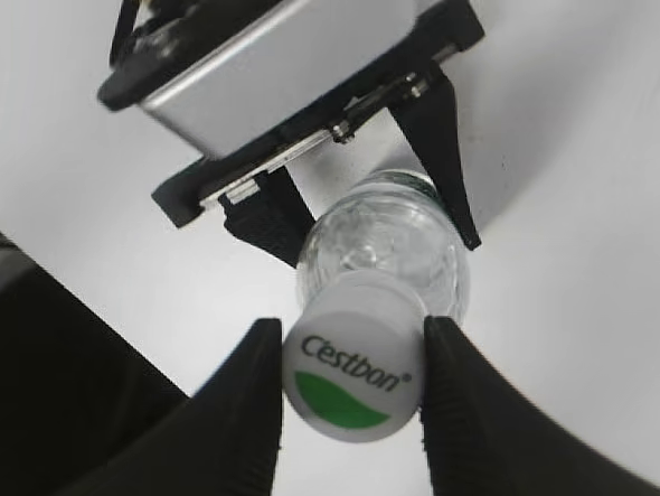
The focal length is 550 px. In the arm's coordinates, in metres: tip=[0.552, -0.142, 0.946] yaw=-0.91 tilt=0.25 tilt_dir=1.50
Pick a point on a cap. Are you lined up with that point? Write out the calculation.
Cap: pixel (352, 373)
Going straight down, the gripper lands at: (355, 362)
Offset right in the image ~ 0.002 m
Offset up in the image ~ 0.006 m (measured in the arm's xy plane; from this camera angle, the point appears below the landing spot)
Image right, in the arm's axes = (cos(yaw), sin(yaw)) = (cos(-0.91), sin(-0.91)) = (0.614, -0.790)
Image up, in the arm's axes = (-sin(yaw), cos(yaw)) = (0.790, 0.614)
Move = offset right * image right + offset up * image up = 0.002 * (0.614, -0.790) + 0.006 * (0.790, 0.614) = (0.006, 0.002) m
Target = tip + move = (0.552, -0.142) + (0.006, 0.002) = (0.558, -0.140) m
Length of the move = sqrt(0.006**2 + 0.002**2) = 0.006 m
Lined up (within 0.02 m)? 0.006 < 0.02, so yes
